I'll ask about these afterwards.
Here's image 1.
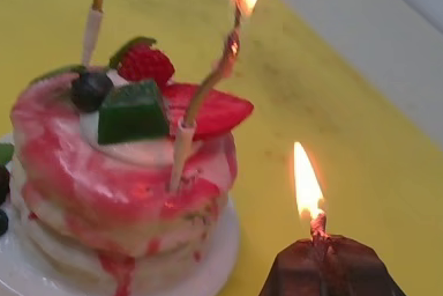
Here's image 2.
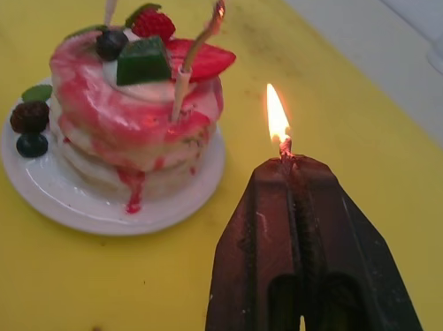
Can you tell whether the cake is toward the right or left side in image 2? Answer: left
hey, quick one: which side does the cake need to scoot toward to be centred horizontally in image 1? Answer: right
